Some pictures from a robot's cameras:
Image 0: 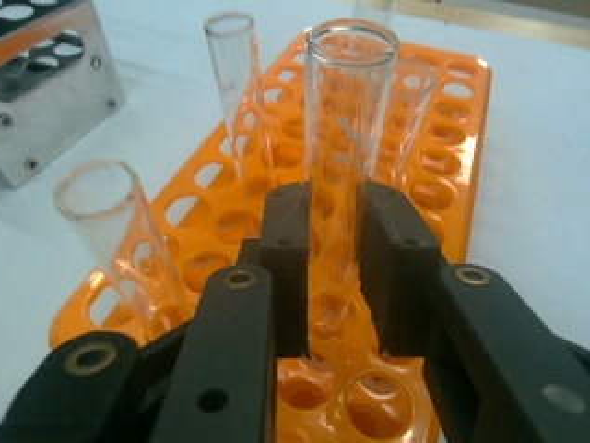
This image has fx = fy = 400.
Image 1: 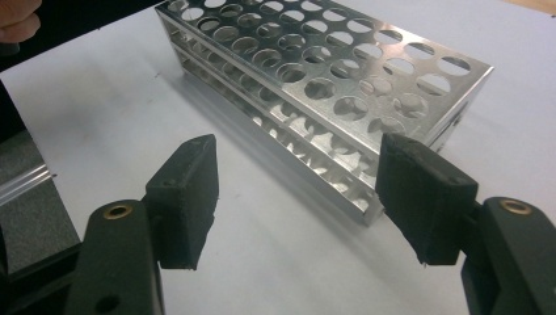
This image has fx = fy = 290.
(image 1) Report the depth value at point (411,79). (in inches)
Approximately 6.5 in
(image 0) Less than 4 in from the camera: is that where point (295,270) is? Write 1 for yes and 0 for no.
1
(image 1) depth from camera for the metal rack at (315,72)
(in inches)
Approximately 6.9 in
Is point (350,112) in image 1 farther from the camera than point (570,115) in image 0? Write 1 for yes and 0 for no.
0
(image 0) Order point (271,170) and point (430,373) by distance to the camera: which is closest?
Point (430,373)
